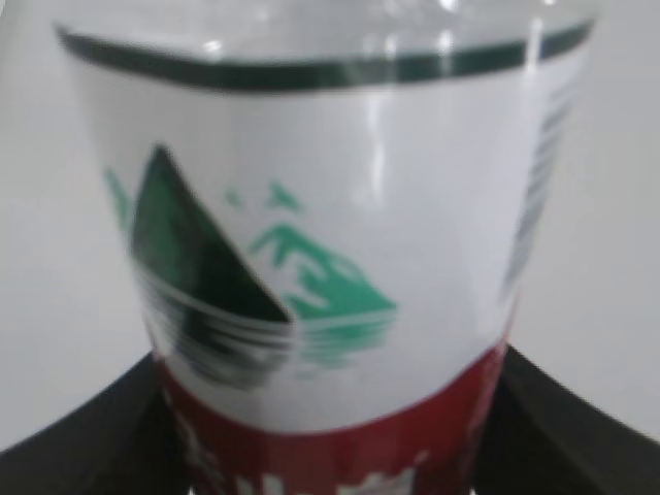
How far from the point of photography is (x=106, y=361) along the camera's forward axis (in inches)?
13.09

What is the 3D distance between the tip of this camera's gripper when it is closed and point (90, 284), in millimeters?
282

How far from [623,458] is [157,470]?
0.069 m

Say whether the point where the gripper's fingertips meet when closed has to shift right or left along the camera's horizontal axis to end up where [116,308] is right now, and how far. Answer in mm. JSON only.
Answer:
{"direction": "left", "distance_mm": 144}

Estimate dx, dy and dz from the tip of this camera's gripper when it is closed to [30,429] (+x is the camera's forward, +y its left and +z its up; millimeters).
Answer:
(203, 191, -102)

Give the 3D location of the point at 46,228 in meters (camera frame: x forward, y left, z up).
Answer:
(0.365, 0.204, 0.000)

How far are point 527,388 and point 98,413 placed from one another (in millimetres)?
70

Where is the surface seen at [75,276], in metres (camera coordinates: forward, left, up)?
(0.352, 0.177, -0.033)

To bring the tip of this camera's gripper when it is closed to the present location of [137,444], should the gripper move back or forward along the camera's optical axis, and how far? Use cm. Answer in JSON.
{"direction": "back", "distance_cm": 4.7}

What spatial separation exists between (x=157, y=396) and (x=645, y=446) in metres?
0.073

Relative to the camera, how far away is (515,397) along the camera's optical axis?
0.280ft

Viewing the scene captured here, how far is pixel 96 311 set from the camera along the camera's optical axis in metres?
0.343

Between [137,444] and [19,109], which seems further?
[19,109]

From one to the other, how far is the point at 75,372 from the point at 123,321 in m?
0.043

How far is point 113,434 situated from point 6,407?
1.063ft

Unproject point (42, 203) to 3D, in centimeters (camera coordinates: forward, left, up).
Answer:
(37.1, 21.1, 1.8)

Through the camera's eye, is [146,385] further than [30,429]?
No

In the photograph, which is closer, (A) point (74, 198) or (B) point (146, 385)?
(B) point (146, 385)

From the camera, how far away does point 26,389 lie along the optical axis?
33.1 centimetres

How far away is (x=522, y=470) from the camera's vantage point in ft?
0.269

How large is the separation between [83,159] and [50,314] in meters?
0.115

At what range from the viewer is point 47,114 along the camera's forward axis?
0.394m

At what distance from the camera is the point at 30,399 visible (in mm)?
329

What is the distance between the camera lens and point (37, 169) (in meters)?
0.380

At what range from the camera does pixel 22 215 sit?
36.9 centimetres
